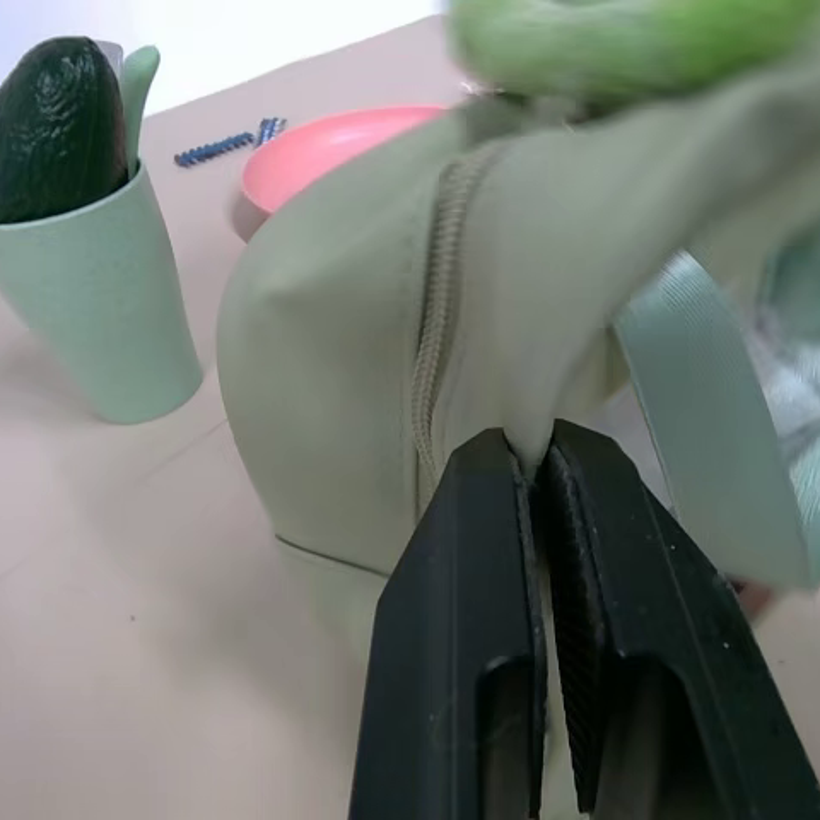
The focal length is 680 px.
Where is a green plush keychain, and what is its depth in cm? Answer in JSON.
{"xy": [609, 52], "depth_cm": 11.1}
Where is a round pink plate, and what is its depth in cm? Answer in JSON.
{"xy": [313, 149], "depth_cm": 48.9}
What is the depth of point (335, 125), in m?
0.503
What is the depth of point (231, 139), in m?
0.536
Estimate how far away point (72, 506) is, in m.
0.270
